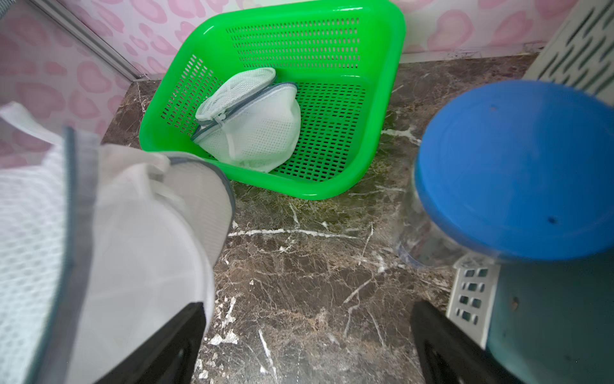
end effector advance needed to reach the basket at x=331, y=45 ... 339 mm
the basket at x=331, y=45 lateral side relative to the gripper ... right
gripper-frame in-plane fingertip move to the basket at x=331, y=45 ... right 39 mm; up 130 mm
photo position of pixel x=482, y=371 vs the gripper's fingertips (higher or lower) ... lower
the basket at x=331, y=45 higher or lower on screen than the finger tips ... higher
